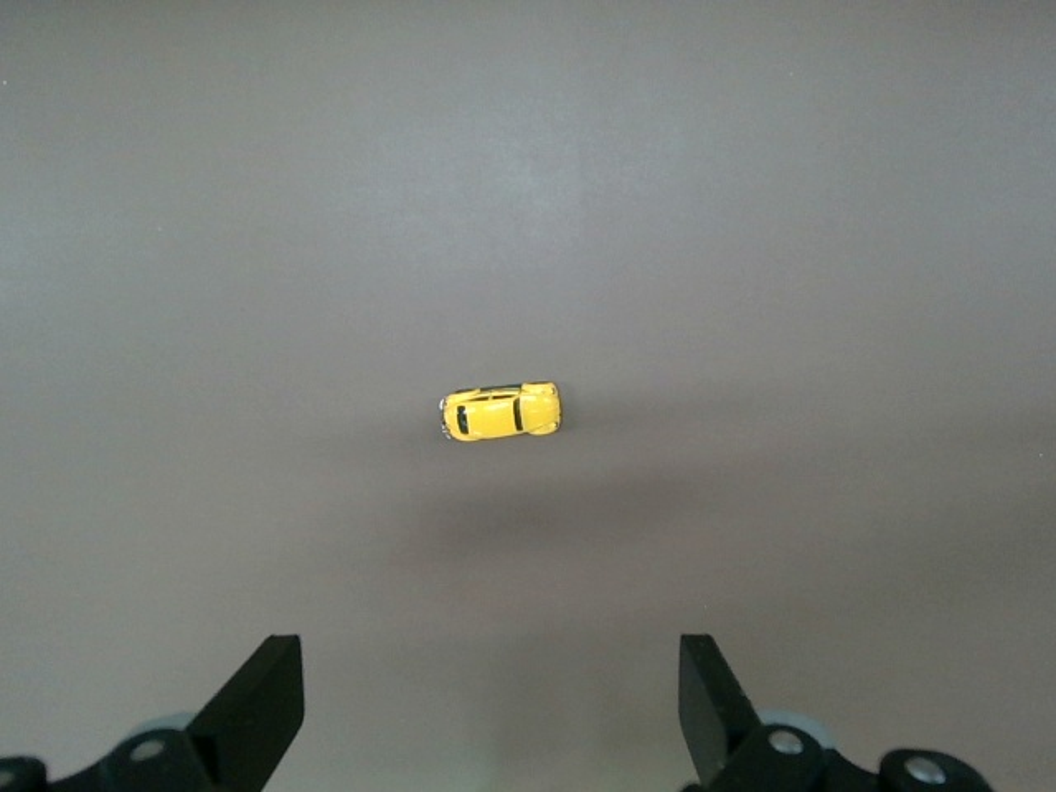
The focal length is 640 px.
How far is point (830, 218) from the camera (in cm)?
56.1
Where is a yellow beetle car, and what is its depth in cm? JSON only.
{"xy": [500, 413], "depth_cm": 56.8}
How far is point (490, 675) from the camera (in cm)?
65.1
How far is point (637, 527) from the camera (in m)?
0.619
